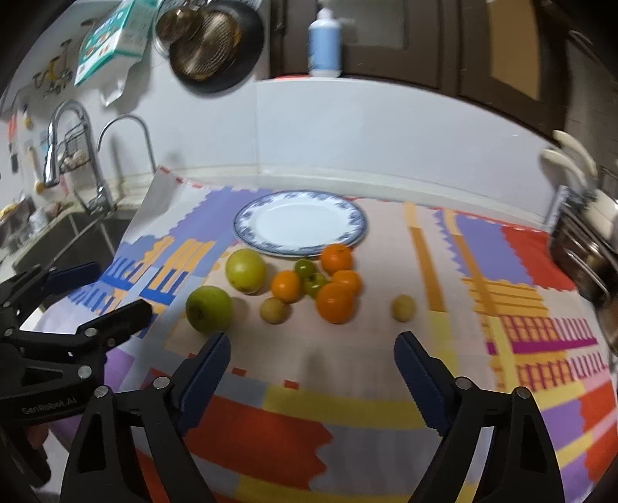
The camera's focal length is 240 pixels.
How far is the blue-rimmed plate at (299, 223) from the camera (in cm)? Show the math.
Actual size ≈ 21.8 cm
Edge pixels: (233, 224), (368, 224)
Apparent size = 368 − 233 = 135 px
Depth = focal length × actual size ÷ apparent size = 240 × 21.8 ÷ 135 = 38.8 cm
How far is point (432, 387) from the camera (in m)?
0.069
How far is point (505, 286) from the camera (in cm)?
28.0
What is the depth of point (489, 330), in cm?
22.5
